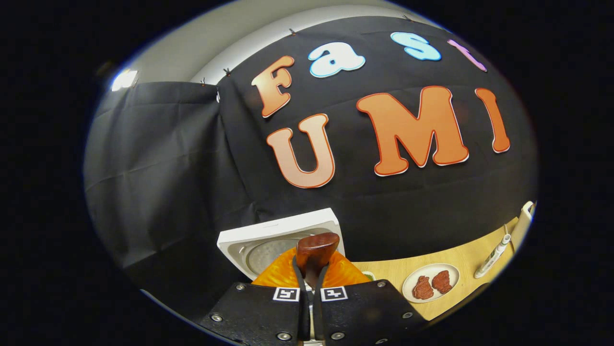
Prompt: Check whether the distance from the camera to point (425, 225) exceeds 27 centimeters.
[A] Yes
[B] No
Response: [A]

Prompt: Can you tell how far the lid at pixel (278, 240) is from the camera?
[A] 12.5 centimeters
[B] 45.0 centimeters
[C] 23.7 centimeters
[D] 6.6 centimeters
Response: [C]

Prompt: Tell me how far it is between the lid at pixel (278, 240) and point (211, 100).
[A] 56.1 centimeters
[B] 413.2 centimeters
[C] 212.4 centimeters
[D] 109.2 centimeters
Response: [D]

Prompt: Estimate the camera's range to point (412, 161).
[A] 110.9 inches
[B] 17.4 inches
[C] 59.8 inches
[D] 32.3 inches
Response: [B]

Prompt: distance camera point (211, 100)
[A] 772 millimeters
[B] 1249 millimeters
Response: [A]

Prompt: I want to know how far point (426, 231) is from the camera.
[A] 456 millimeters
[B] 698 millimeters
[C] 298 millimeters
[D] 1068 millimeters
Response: [A]

